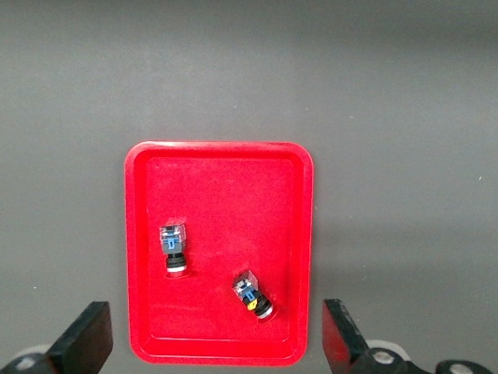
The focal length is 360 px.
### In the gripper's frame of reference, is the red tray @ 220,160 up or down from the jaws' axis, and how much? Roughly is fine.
The TCP, moving up or down in gripper coordinates to center on the red tray @ 220,160, needs to go 0.07 m up.

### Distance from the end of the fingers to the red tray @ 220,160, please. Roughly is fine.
Measured from the fingertips, the red tray @ 220,160 is 0.38 m away.

